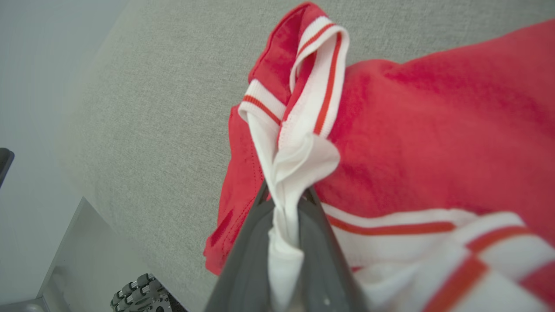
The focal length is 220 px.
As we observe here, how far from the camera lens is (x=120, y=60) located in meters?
0.32

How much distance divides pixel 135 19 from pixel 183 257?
1.271 feet

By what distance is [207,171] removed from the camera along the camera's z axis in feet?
0.58

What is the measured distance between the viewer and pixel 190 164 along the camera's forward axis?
0.19 m

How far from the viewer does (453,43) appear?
0.13 m

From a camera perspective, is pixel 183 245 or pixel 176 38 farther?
pixel 176 38

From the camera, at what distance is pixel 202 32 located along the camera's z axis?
0.24 m

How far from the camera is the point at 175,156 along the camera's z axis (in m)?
0.20

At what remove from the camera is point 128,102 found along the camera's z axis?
0.27 metres

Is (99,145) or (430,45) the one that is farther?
(99,145)

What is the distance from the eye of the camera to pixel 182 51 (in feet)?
0.81

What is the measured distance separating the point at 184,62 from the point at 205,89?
6.0cm

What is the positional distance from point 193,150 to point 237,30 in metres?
0.13

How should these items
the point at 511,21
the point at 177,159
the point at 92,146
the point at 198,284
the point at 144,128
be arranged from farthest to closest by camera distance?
the point at 92,146, the point at 144,128, the point at 177,159, the point at 198,284, the point at 511,21

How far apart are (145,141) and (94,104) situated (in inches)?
6.65

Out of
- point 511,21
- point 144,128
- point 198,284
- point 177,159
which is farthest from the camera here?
point 144,128

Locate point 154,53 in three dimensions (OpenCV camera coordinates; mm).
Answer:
(-158, -132, 274)

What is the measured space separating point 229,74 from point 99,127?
0.22m

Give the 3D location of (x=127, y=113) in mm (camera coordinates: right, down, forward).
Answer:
(-184, -52, 262)

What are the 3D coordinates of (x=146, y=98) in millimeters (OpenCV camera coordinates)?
(-152, -67, 249)

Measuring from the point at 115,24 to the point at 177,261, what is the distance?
1.481ft

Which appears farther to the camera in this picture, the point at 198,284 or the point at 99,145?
the point at 99,145

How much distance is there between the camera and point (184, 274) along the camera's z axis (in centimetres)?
17.2
